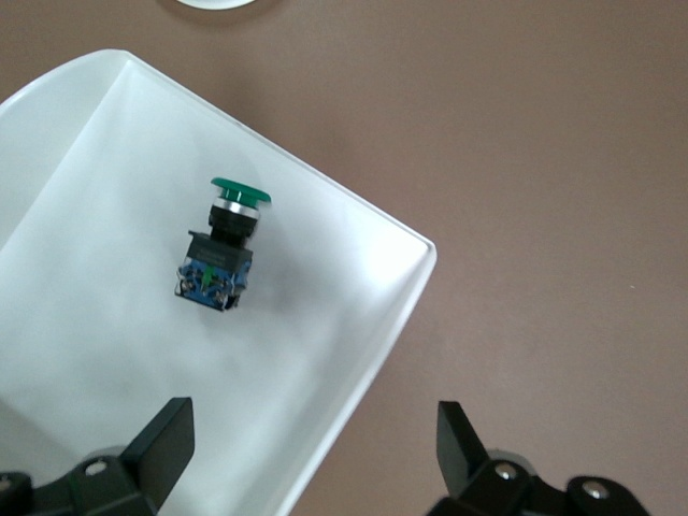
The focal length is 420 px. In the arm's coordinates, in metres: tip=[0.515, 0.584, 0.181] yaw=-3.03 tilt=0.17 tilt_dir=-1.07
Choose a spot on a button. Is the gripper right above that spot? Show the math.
Button: at (225, 245)
Where the gripper would land: (339, 357)
Gap right in the image ≈ -0.068 m
Gap up in the image ≈ 0.073 m
Image right, in the arm's axes = (cos(yaw), sin(yaw)) = (cos(-3.03), sin(-3.03)) = (-0.994, -0.111)
Image up, in the arm's axes = (-sin(yaw), cos(yaw)) = (0.111, -0.994)
Move = gap right * image right + gap up * image up = -0.068 * (-0.994, -0.111) + 0.073 * (0.111, -0.994) = (0.076, -0.065) m
New position = tip + move = (0.515, 0.584) + (0.076, -0.065) = (0.591, 0.519) m
Length of the move = sqrt(0.076^2 + (-0.065)^2) = 0.100 m
Lined up (within 0.02 m)? 0.100 >= 0.02, so no
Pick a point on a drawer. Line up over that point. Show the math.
Drawer: at (97, 173)
Where the gripper would land: (339, 357)
Gap right in the image ≈ -0.172 m
Gap up in the image ≈ 0.128 m
Image right, in the arm's axes = (cos(yaw), sin(yaw)) = (cos(-3.03), sin(-3.03)) = (-0.994, -0.111)
Image up, in the arm's axes = (-sin(yaw), cos(yaw)) = (0.111, -0.994)
Move = gap right * image right + gap up * image up = -0.172 * (-0.994, -0.111) + 0.128 * (0.111, -0.994) = (0.185, -0.108) m
New position = tip + move = (0.515, 0.584) + (0.185, -0.108) = (0.700, 0.476) m
Length of the move = sqrt(0.185^2 + (-0.108)^2) = 0.214 m
Lined up before moving (within 0.02 m)? 0.214 >= 0.02, so no
